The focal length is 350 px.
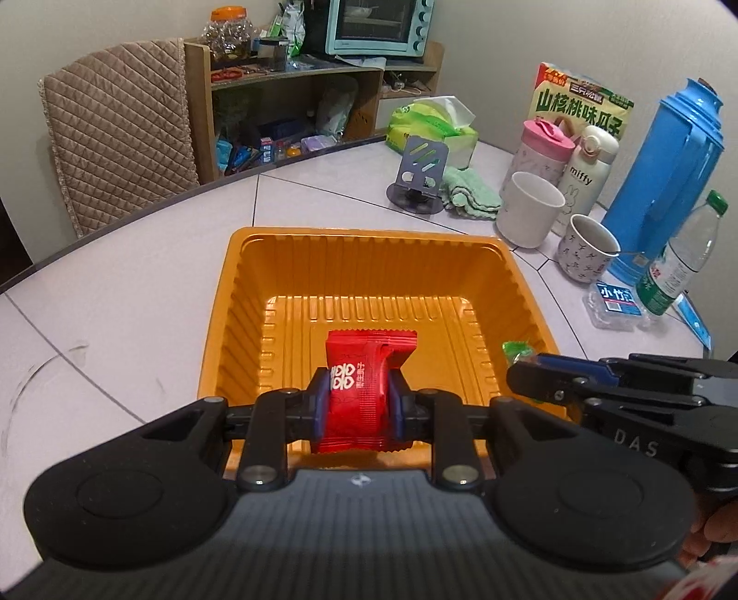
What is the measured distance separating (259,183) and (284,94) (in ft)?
3.18

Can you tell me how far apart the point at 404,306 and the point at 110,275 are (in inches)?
13.56

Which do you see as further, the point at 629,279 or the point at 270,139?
the point at 270,139

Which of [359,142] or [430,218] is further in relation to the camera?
[359,142]

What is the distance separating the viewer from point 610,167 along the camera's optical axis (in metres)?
0.39

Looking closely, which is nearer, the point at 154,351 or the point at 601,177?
the point at 154,351

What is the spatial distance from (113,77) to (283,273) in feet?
2.78

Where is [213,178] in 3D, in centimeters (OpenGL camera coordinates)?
(-42.6, 32.8, -89.5)

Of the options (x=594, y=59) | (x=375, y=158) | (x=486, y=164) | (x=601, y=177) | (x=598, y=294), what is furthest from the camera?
(x=594, y=59)

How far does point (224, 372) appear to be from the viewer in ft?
0.71

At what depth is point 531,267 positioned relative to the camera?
43.1cm

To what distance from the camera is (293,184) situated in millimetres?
487

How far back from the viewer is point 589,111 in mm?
451

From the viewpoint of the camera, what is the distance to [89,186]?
72.3cm

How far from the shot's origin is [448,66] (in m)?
1.09

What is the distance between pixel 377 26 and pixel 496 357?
3.885ft

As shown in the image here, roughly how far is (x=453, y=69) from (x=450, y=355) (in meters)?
1.22

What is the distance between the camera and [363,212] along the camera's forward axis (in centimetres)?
46.1

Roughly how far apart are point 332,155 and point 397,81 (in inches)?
33.16

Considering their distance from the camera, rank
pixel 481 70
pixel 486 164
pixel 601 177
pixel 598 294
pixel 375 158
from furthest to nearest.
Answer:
pixel 481 70 → pixel 486 164 → pixel 375 158 → pixel 601 177 → pixel 598 294

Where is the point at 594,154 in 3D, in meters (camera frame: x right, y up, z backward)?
(0.336, 0.198, -0.382)

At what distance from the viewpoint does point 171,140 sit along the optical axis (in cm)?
82.9

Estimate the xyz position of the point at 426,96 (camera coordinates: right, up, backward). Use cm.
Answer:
(25.8, 77.0, -118.2)
